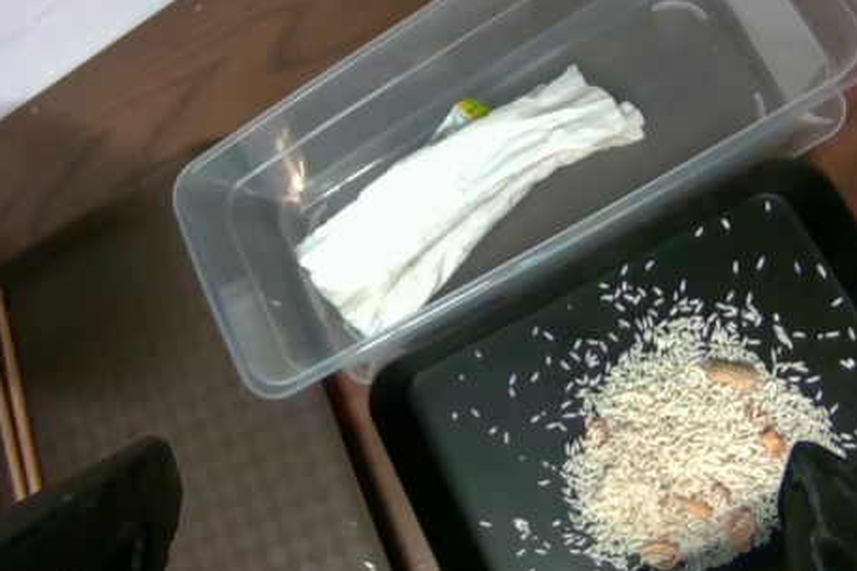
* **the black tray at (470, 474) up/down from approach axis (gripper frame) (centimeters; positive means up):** -19
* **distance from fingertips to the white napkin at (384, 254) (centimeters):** 26
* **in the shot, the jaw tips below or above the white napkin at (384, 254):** below
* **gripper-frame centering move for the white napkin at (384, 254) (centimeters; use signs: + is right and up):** [-5, -7]
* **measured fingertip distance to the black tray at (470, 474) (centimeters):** 28
